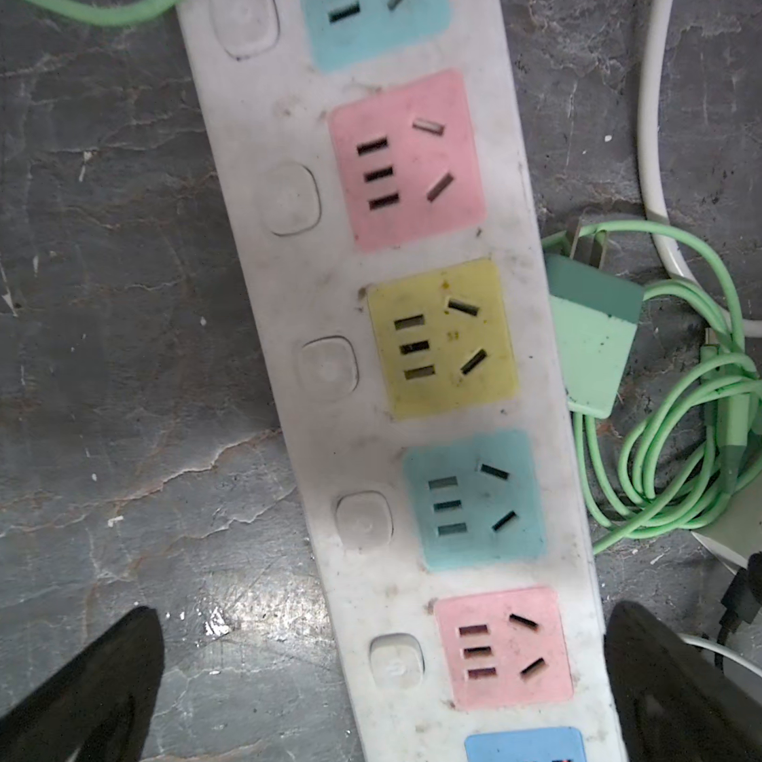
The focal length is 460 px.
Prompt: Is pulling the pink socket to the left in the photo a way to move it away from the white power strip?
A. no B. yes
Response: A

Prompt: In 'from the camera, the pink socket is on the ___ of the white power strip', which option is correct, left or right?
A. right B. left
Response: A

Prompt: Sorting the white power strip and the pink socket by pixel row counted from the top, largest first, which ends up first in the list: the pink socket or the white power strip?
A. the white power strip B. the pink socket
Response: B

